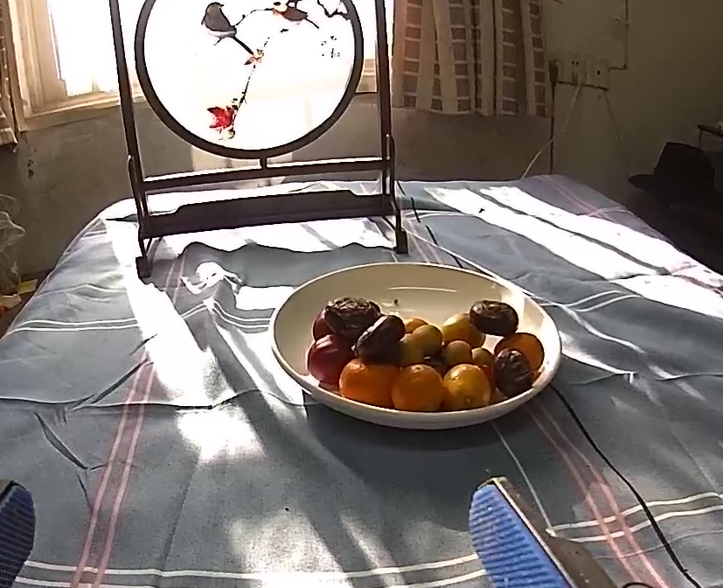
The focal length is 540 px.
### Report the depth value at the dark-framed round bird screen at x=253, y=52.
Depth: 25.3 in.

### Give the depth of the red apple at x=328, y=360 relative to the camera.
Somewhere near 16.5 in.

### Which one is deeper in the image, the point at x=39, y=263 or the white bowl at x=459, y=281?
The point at x=39, y=263, I'd say.

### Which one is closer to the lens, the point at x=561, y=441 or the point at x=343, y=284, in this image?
The point at x=561, y=441 is nearer the lens.

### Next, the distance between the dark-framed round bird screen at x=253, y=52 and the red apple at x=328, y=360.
Roughly 17.5 in in a straight line.

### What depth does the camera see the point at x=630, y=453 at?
It's 14.3 in away.

